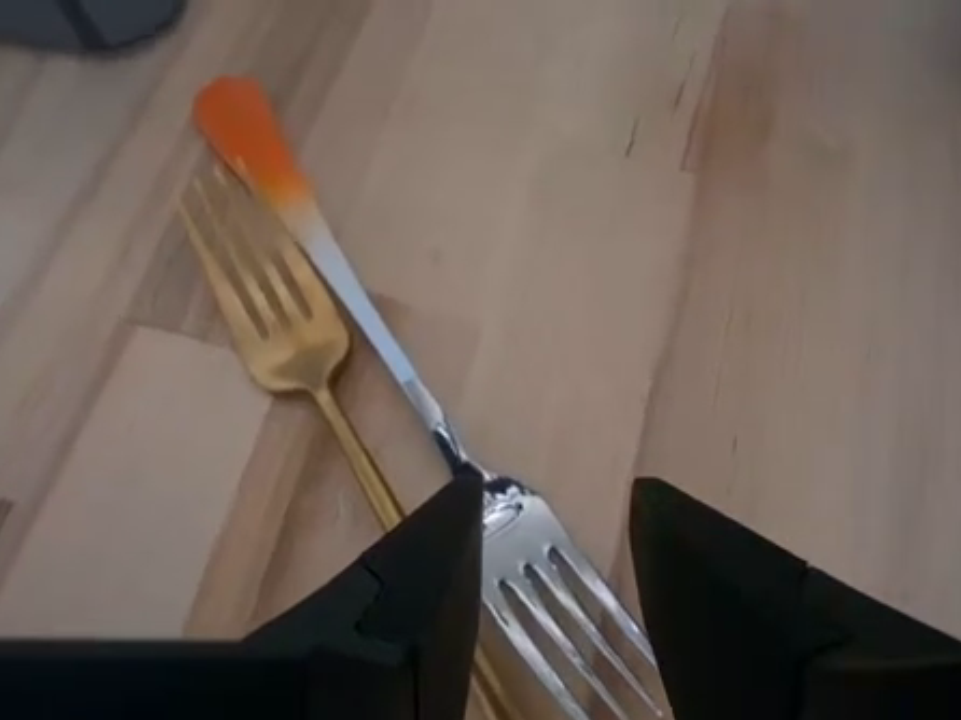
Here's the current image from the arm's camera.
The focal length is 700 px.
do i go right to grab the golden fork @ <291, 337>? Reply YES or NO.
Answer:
NO
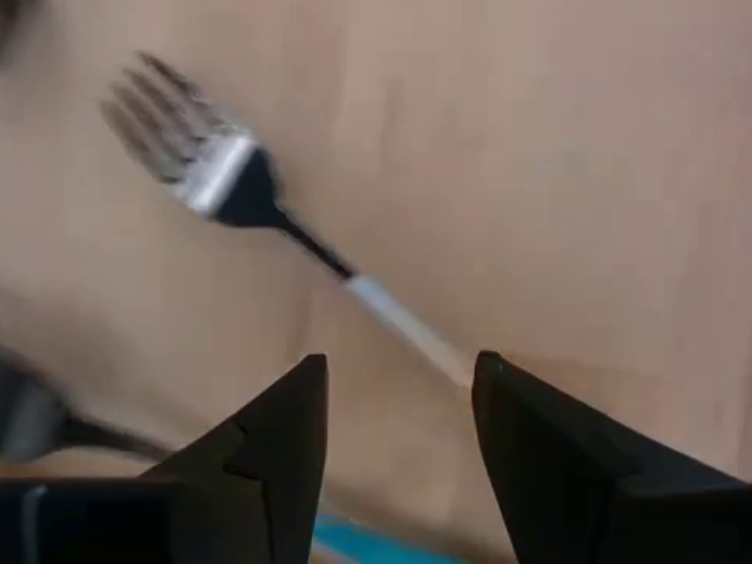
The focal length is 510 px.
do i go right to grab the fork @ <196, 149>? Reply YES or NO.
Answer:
NO
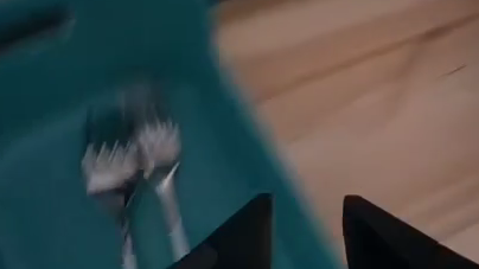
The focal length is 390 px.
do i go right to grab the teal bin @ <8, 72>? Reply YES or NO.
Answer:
NO
